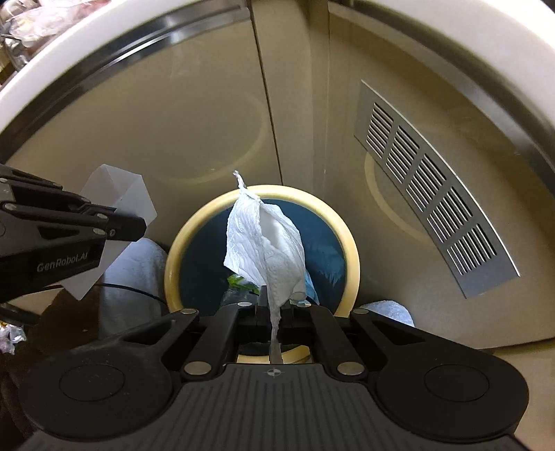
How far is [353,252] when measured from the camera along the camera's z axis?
36.2cm

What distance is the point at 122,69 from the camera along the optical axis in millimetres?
204

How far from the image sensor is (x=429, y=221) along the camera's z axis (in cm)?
22.9

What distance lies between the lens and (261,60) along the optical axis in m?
0.273

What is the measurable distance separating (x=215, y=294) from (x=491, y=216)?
499 mm

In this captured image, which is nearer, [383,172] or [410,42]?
[410,42]

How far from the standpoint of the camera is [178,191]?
0.403 metres

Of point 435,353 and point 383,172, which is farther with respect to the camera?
point 383,172

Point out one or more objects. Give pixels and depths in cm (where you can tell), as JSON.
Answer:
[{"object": "bin", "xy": [173, 257], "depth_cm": 39.1}, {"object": "tissue", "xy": [266, 242]}]

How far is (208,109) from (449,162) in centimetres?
28.3

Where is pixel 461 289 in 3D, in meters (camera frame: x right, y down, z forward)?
(0.188, 0.058, 0.208)

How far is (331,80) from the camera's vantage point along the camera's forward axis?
0.919 feet

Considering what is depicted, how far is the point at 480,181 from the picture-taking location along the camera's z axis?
14.4 cm

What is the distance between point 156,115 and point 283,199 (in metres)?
0.238

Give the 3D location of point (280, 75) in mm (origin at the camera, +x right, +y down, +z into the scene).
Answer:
(7, -208, 303)

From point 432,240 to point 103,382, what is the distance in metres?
0.282

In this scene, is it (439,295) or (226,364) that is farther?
(439,295)

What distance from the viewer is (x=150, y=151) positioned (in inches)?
12.35
